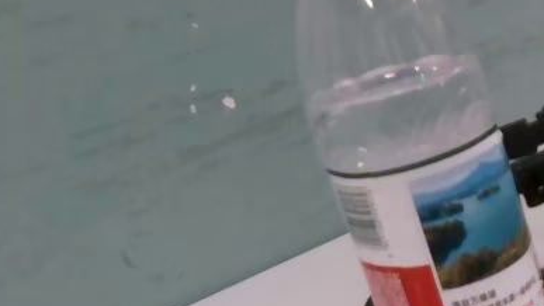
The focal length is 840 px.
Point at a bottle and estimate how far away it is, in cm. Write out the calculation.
Position in the image: (406, 135)
Endpoints: (325, 164), (491, 115)
Size in the image = √((491 − 325)² + (164 − 115)²) = 173 px
True size ≈ 5.9 cm
Depth = focal length × true size ÷ size in the image = 840 × 5.9 ÷ 173 = 28.6 cm
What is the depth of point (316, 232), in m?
0.622
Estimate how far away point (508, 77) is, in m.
0.658
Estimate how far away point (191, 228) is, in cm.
59.1
